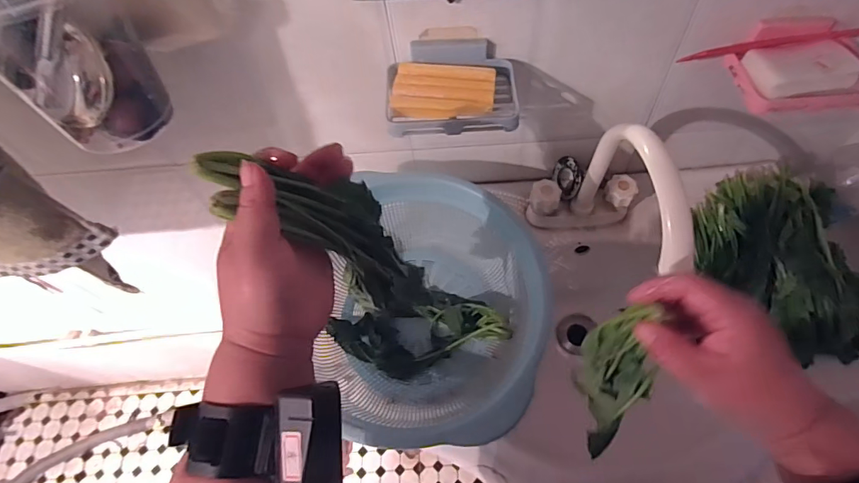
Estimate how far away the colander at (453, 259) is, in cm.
50.7
